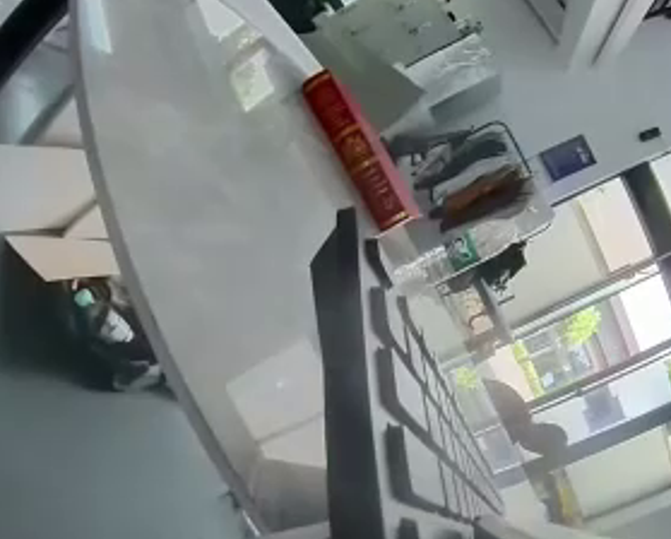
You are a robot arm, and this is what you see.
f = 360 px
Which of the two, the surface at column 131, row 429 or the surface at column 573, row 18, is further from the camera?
The surface at column 573, row 18.
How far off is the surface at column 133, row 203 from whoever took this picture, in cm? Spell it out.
Seventeen centimetres.
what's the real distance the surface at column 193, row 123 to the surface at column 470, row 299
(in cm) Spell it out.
Three hundred twenty centimetres.
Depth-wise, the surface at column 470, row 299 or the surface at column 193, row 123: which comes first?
The surface at column 193, row 123.
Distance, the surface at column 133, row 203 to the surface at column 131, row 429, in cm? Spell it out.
Eighty-three centimetres.
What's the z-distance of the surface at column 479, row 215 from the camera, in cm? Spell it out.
Two hundred seventy-five centimetres.
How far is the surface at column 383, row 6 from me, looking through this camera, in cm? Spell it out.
Three hundred one centimetres.
